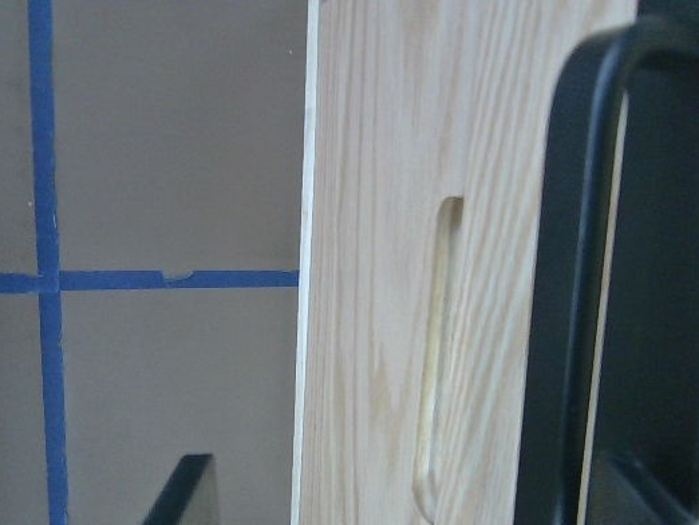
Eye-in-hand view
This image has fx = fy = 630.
### How far across, left or right, is the handle seen at x=561, y=335 from the jaws? A rough figure will do.
right: 3 cm

### vertical distance from gripper axis to the handle seen at x=561, y=335 (gripper frame)? A rough figure will do.
up: 4 cm

